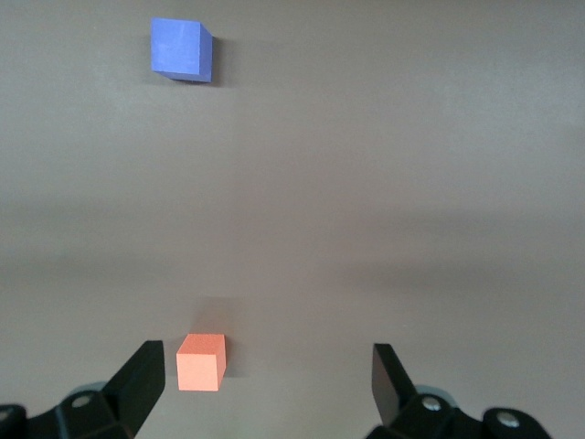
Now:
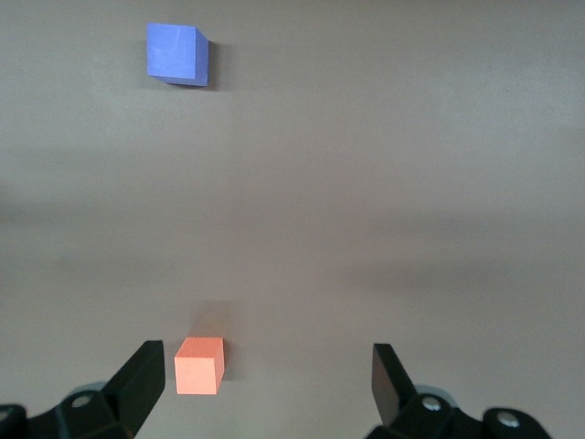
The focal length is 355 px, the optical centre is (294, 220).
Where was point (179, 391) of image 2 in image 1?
[181, 388]
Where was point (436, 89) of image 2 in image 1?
[441, 87]
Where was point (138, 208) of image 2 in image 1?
[141, 205]
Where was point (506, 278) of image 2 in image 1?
[509, 277]
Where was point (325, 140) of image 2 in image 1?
[329, 137]
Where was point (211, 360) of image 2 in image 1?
[213, 357]
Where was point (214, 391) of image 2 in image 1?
[215, 388]
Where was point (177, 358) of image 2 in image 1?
[179, 355]
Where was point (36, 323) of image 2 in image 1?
[37, 318]
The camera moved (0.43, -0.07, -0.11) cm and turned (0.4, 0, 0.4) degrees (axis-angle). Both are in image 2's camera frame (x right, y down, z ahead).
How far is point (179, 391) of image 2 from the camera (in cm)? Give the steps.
In image 1: (181, 388)
Lens distortion: small
Without the rotation = (181, 388) rotated by (-0.4, 0, -0.4) degrees = (182, 392)
Parallax in x = 182 - 179 = 3 px, too small to triangulate
Estimated depth ≈ 53.6 cm
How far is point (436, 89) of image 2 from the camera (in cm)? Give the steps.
In image 1: (441, 87)
Lens distortion: small
Without the rotation = (441, 87) rotated by (-0.4, 0, -0.4) degrees = (440, 89)
Parallax in x = 440 - 436 = 4 px, too small to triangulate
Estimated depth ≈ 49.2 cm
